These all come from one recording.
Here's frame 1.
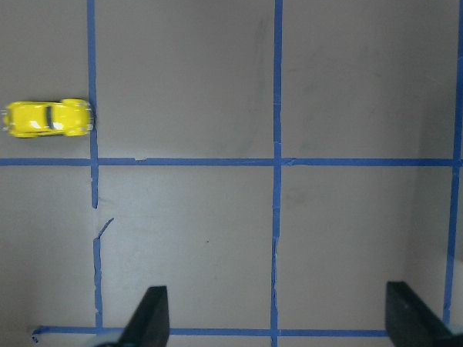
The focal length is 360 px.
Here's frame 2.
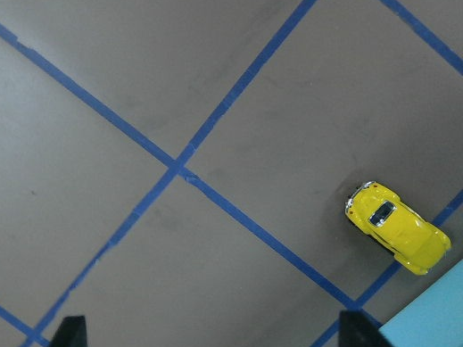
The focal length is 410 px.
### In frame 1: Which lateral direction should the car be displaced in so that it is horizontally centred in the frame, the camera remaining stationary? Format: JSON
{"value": "right"}

